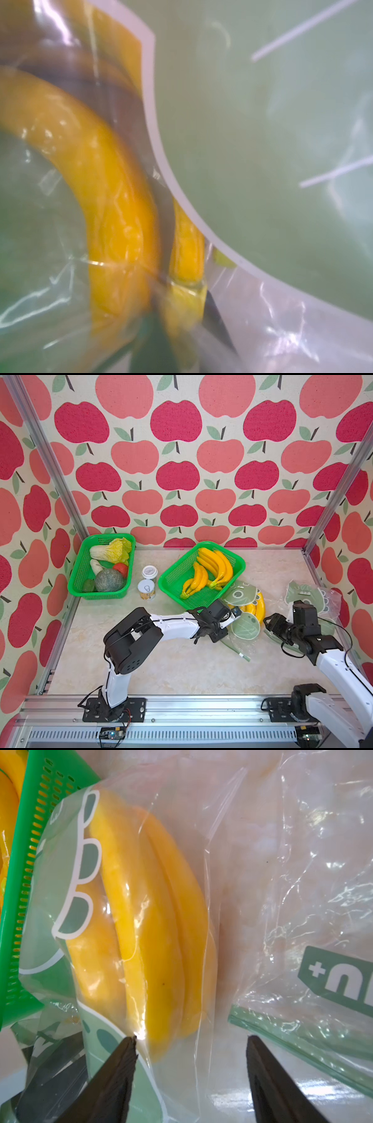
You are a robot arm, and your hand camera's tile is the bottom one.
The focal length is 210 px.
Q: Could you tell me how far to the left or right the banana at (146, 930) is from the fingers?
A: 21 mm left.
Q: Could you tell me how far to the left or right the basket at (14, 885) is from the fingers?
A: 165 mm left.
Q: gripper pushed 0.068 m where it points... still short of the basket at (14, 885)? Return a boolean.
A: True
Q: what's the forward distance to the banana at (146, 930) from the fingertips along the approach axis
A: ~35 mm.
